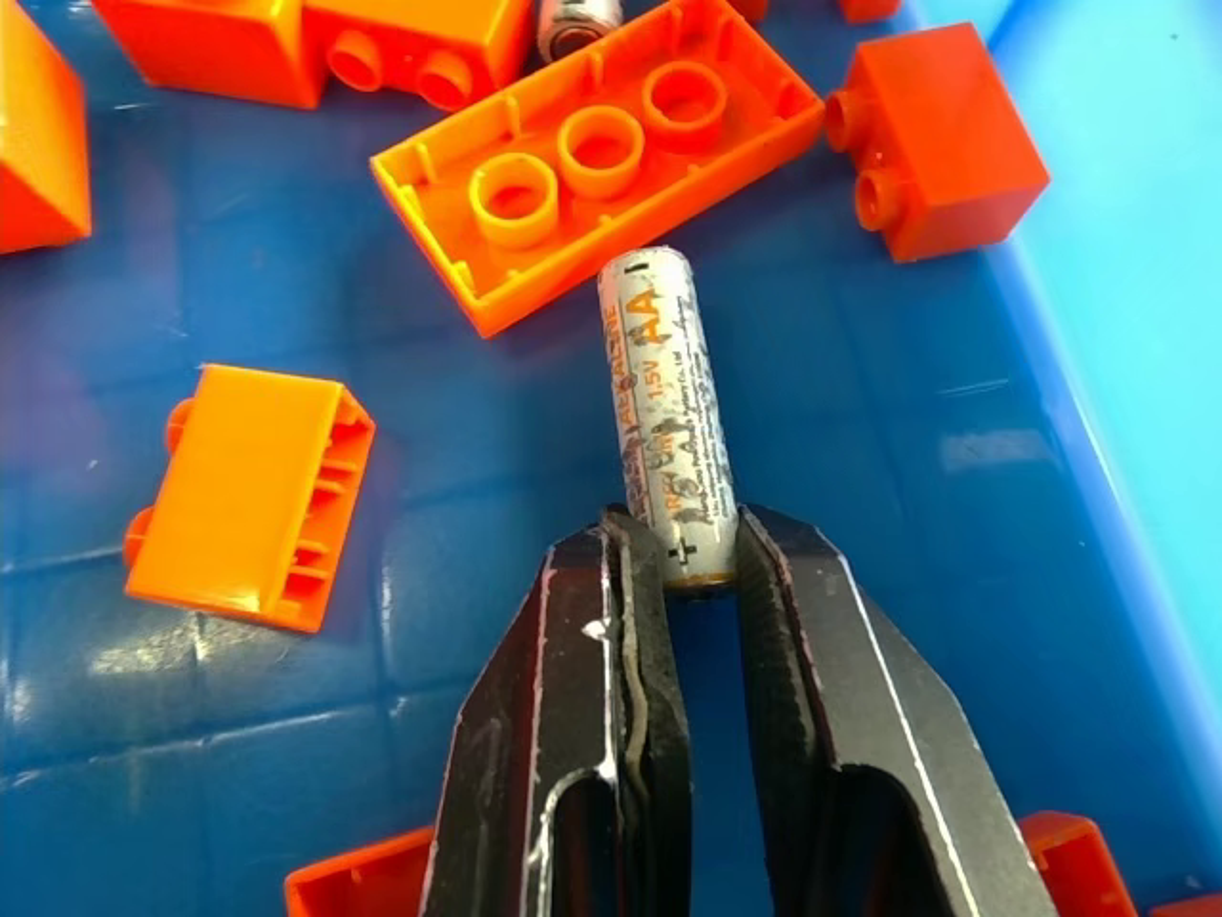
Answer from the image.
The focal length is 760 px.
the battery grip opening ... 13 millimeters
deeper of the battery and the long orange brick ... the long orange brick
